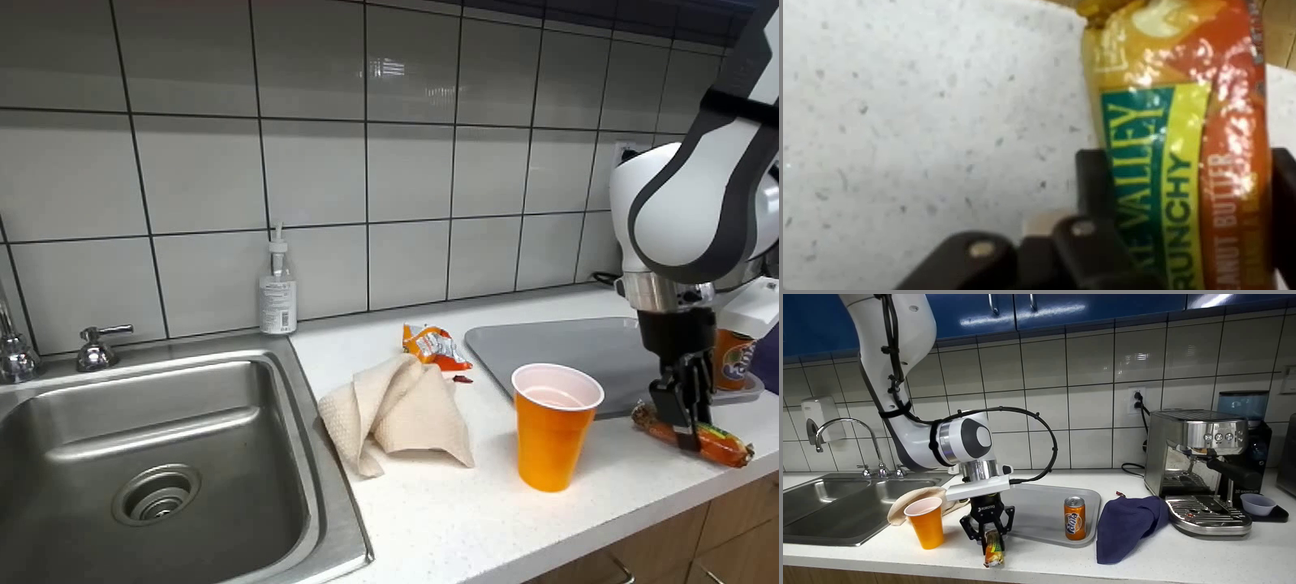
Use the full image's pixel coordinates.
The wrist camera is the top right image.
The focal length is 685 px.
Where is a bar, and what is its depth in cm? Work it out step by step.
Position in the image: (1179, 98)
Endpoints: (1104, 149), (1269, 145)
Size in the image = sqrt((1269 - 1104)**2 + (149 - 145)**2) = 165 px
True size ~ 3.6 cm
Distance = focal length * true size / size in the image = 685 * 3.6 / 165 = 14.9 cm
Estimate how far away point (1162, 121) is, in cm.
14.9
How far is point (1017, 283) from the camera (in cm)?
11.8
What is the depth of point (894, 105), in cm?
19.4
